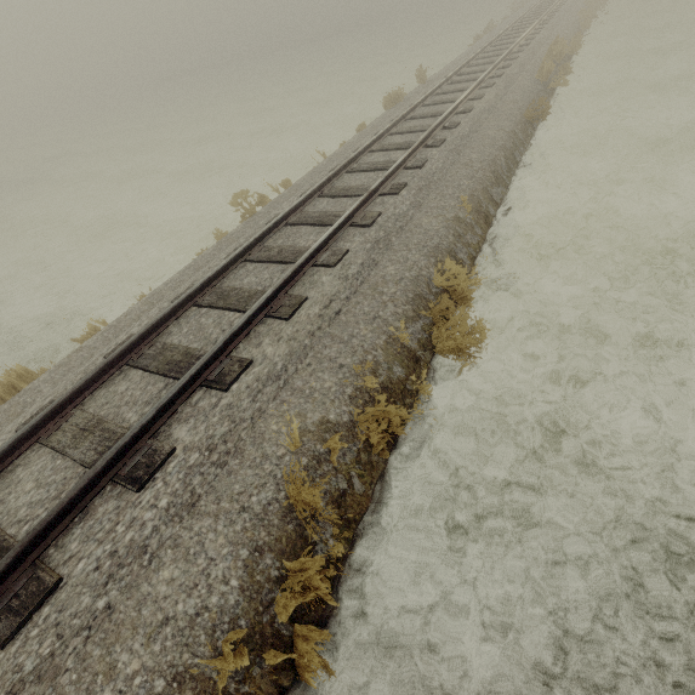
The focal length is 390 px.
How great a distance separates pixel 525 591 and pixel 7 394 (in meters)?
7.81

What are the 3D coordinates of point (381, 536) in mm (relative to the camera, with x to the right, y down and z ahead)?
(357, 1966, 3922)

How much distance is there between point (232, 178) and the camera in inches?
661

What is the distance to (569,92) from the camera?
14.7 m

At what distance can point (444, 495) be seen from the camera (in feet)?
13.7

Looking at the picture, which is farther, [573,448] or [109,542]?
[573,448]

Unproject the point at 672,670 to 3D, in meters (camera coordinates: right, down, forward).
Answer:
(2.45, 2.43, 2.73)

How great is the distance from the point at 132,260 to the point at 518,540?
12229 millimetres

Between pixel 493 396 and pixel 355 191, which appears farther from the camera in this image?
pixel 355 191

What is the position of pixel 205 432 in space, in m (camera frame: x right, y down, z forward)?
(-1.58, 0.96, 4.37)

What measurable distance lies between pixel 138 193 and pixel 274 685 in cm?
1955

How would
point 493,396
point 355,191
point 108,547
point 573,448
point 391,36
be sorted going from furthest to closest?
point 391,36 > point 355,191 > point 493,396 > point 573,448 > point 108,547

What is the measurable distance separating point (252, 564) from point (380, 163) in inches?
365

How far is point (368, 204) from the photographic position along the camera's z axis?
26.2ft

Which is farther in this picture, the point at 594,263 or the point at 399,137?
the point at 399,137

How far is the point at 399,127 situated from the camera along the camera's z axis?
11.8 m

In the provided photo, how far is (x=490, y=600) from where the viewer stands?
3.32 meters

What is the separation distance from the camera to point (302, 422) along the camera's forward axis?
433cm

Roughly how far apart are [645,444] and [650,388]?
91cm

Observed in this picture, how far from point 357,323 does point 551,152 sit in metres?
9.66

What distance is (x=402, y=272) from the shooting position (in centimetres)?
621

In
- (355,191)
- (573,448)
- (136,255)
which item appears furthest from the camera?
(136,255)
